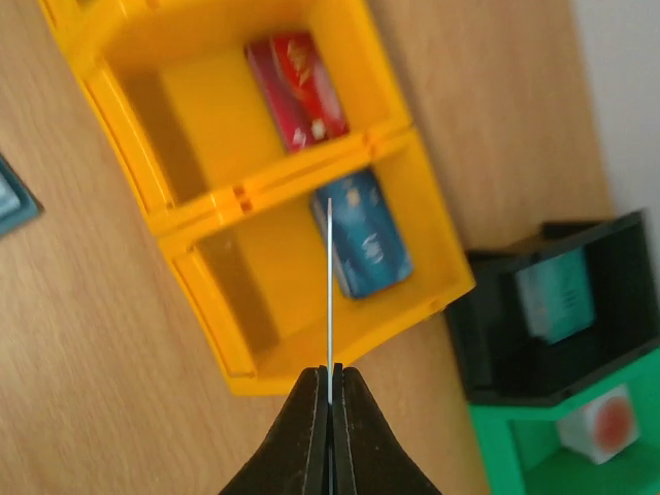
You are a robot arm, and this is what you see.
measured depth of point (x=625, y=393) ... 38 centimeters
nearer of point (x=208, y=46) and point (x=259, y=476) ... point (x=259, y=476)
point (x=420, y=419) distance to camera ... 36 centimeters
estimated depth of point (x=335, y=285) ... 33 centimeters
